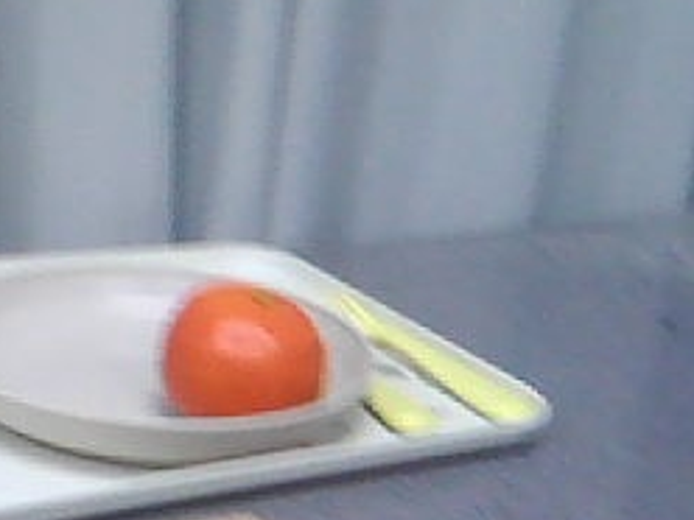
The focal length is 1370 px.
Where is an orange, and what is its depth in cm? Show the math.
Pixel: (242, 348)
Edge pixels: (163, 349), (323, 349)
Apparent size = 323 - 163 = 160 px
Physical size ≈ 6.5 cm
Distance = focal length * physical size / apparent size = 1370 * 6.5 / 160 = 55.7 cm
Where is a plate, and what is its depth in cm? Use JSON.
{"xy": [57, 348], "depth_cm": 66.2}
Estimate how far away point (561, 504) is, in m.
0.561
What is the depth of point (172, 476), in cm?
52.3
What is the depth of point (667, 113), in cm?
102.1
